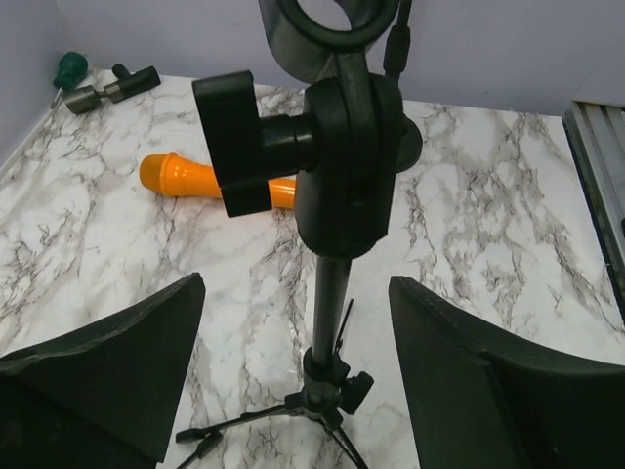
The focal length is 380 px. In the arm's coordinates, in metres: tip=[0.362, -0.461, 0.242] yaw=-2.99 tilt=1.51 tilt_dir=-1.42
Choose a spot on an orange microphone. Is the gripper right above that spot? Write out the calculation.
Orange microphone: pixel (170, 175)
Spot straight below the gripper: (298, 287)
Error right in the picture ≈ -0.151 m
Error up in the picture ≈ 0.227 m
Picture right, in the arm's axes = (cos(yaw), sin(yaw)) = (cos(-2.99), sin(-2.99)) = (-0.989, -0.151)
Picture up, in the arm's axes = (-sin(yaw), cos(yaw)) = (0.151, -0.989)
Move = error right × picture right + error up × picture up = -0.151 × (-0.989, -0.151) + 0.227 × (0.151, -0.989) = (0.184, -0.202) m
Goal = tip + move = (0.362, -0.461) + (0.184, -0.202) = (0.546, -0.663) m
Distance to move = √(0.184² + (-0.202)²) = 0.273 m
Lined up (within 0.02 m)? 0.273 ≥ 0.02, so no
